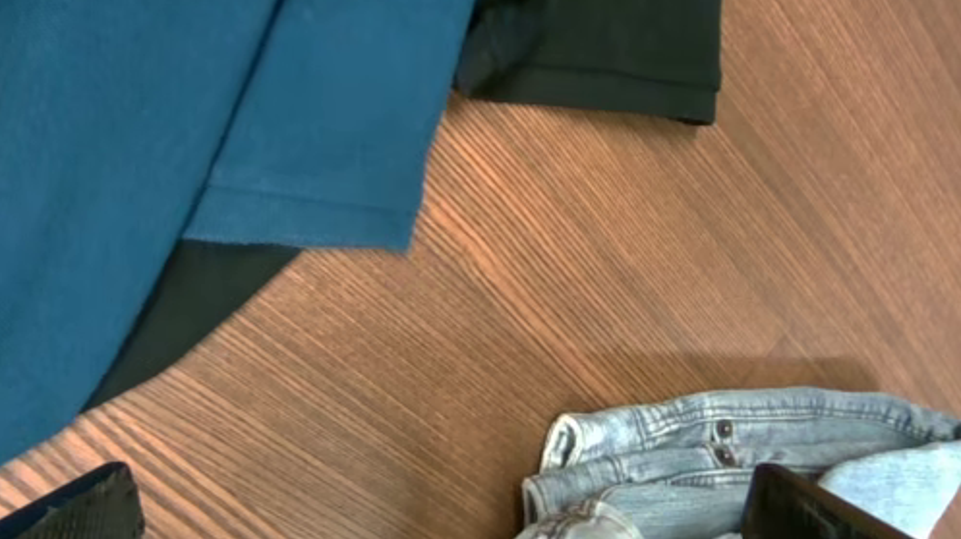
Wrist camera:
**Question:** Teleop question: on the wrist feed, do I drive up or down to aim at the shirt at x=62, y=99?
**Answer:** Direction: up.

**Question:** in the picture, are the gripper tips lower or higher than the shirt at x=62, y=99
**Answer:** In the picture, the gripper tips appear lower than the shirt at x=62, y=99.

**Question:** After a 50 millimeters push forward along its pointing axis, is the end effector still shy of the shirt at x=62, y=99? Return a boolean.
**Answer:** true

